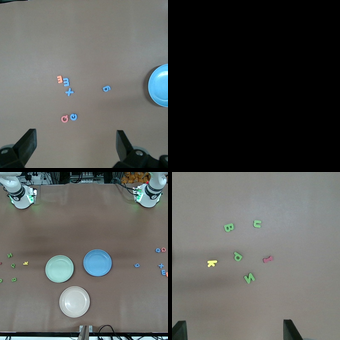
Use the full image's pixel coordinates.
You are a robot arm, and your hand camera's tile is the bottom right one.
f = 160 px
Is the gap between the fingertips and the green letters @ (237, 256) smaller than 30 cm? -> No.
